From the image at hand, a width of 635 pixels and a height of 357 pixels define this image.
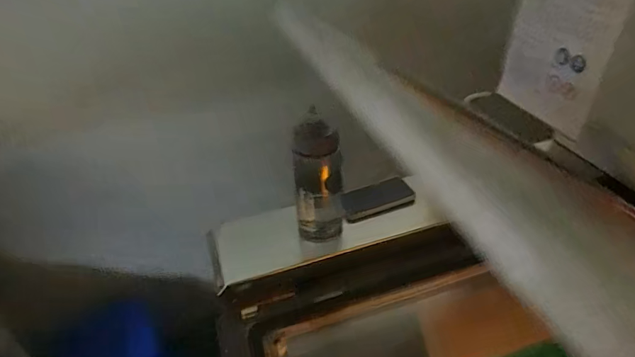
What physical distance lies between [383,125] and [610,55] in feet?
1.279

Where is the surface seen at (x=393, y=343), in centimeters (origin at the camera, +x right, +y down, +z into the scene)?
(22.9, 49.8, 126.8)

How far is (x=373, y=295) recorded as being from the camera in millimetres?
759

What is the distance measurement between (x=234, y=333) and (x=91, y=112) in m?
0.506

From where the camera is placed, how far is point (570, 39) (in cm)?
71.3

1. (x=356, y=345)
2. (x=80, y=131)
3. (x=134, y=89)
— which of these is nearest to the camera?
(x=134, y=89)

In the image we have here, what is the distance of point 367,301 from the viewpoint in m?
0.746

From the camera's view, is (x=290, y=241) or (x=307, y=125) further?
(x=290, y=241)

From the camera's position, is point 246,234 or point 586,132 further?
point 246,234

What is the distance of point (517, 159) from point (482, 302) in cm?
71.3

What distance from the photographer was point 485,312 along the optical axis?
1.405 meters

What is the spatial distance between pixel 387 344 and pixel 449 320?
0.278m

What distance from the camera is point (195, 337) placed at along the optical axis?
71.6 centimetres

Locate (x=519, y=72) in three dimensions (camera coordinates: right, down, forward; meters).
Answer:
(0.404, -0.212, 0.843)

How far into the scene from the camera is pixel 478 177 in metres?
0.929

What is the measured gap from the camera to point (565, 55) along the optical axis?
72.7cm

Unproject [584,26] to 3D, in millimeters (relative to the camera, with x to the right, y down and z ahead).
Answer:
(435, -248, 687)

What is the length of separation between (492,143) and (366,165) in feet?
0.872

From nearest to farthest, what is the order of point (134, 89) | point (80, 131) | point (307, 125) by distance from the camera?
point (307, 125) → point (134, 89) → point (80, 131)

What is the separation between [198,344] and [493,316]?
1.069 meters

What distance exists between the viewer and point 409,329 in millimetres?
1248

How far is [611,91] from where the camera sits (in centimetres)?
68.4

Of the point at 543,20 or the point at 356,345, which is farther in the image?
the point at 356,345
